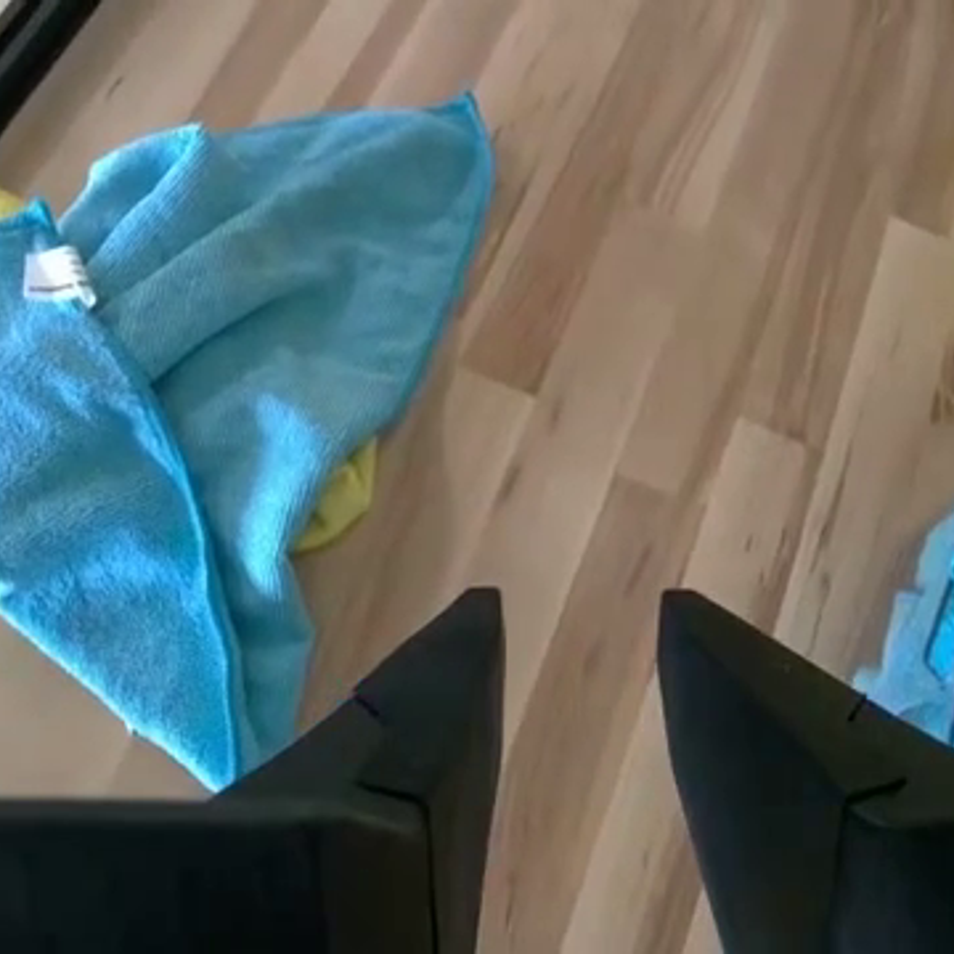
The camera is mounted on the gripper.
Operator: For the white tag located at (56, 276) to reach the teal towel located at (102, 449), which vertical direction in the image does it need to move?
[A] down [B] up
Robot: [A] down
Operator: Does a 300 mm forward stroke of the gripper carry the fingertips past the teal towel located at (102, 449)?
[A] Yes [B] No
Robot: [A] Yes
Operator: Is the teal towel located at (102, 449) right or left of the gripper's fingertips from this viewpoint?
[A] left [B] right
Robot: [A] left
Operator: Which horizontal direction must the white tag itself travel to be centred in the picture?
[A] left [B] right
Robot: [B] right
